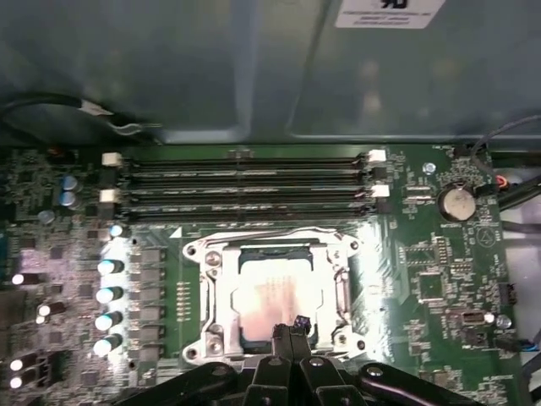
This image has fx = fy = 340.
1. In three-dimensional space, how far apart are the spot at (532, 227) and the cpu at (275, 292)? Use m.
0.185 m.
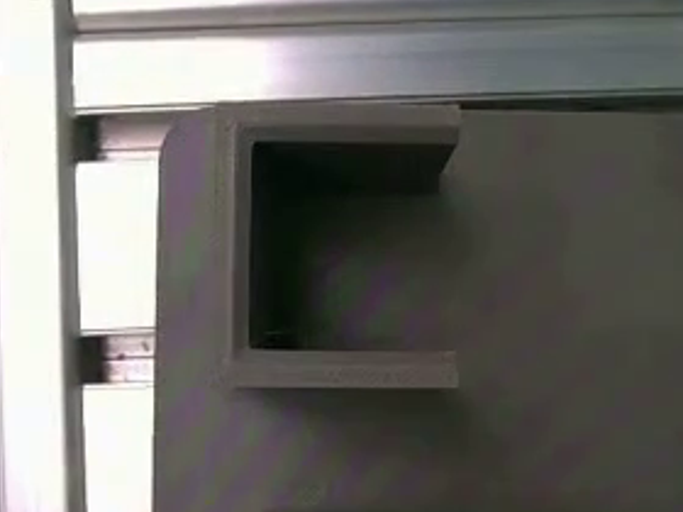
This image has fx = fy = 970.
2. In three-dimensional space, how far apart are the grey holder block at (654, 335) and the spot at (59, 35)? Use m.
0.119 m.
